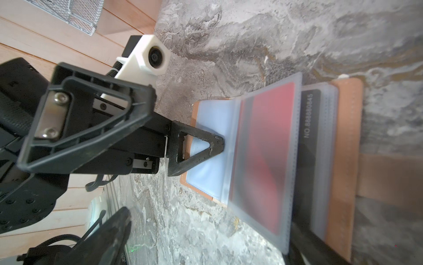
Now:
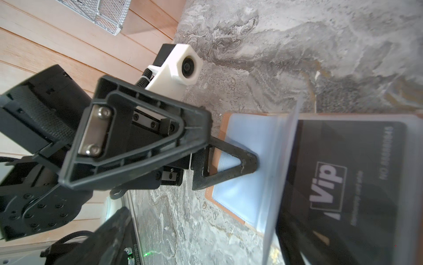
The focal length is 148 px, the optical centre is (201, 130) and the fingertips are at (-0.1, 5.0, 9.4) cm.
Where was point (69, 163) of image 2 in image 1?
[26, 147]
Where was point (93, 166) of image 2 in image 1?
[50, 148]
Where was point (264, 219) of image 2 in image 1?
[227, 192]
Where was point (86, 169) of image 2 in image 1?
[44, 152]
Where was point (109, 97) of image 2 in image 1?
[65, 83]
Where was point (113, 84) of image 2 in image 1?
[69, 71]
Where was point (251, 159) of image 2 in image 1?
[218, 141]
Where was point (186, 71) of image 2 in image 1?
[155, 62]
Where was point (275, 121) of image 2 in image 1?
[233, 103]
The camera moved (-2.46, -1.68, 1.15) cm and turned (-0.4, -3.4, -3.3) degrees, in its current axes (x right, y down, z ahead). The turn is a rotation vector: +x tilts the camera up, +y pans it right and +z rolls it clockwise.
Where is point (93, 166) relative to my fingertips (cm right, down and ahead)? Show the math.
Match in image 1: (50, 148)
Lens distortion: small
Corrected for the turn = (50, 148) rotated by (0.4, 3.4, 3.3) degrees = (66, 138)
Disparity in y = 138 − 166 = -28 px
Pixels from centre = 138 − 130 = 8 px
Depth = (focal length × move down − pixels from centre × move ahead) / disparity = (148 × (-1.68) − 8 × 1.15) / (-28) = (-248.64 − 9.2) / (-28) = -257.84 / (-28) = 9.2 cm
Right of the camera = (x − centre x) × depth / focal length = (93 − 201) × 9.2 / 148 = -6.7 cm
Down from the camera = (y − centre y) × depth / focal length = (166 − 130) × 9.2 / 148 = 2.2 cm
Offset = (right, down, depth) − fingertips = (-6.7, 2.2, 9.2) − (-0.1, 5.0, 9.4) = (-6.6, -2.8, -0.2) cm
Is that point where the fingertips would close? no
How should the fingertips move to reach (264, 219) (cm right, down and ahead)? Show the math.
Match in image 1: (227, 192)
Lens distortion: small
Corrected for the turn = (227, 192) rotated by (0.4, 3.4, 3.3) degrees = (232, 193)
Disparity in x = 232 − 264 = -32 px
Pixels from centre = 232 − 201 = 31 px
Depth = (focal length × move right − pixels from centre × move ahead) / disparity = (148 × (-2.46) − 31 × 1.15) / (-32) = (-364.08 − 35.65) / (-32) = -399.73 / (-32) = 12.5 cm
Right of the camera ≈ 5.4 cm
Down from the camera ≈ 7.1 cm
Offset = (right, down, depth) − fingertips = (5.4, 7.1, 12.5) − (-0.1, 5.0, 9.4) = (5.5, 2.1, 3.1) cm
Is that point where the fingertips would close? no
